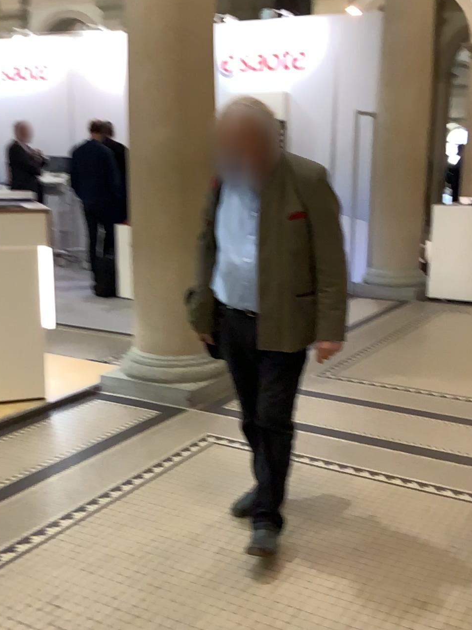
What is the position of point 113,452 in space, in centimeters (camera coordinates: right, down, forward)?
(-62, 70, 401)

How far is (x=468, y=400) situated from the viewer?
4762mm

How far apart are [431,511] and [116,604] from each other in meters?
1.44

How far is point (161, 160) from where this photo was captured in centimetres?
466

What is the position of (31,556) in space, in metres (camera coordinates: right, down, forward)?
(-0.77, 0.91, 2.97)

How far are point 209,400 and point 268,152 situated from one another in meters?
2.21

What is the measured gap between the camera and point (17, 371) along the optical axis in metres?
4.70

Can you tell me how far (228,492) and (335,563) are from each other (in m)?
0.75

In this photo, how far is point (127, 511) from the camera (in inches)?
132

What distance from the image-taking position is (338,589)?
2.74 meters

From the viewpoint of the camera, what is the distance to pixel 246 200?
2.91m

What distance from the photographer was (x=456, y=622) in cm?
254

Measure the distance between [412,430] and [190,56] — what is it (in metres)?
2.50

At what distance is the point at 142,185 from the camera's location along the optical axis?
4731 mm

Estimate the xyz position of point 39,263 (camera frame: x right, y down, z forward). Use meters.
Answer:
(-1.15, -0.30, 4.62)

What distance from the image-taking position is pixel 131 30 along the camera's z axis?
14.9 feet

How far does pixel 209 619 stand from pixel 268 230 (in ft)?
4.44
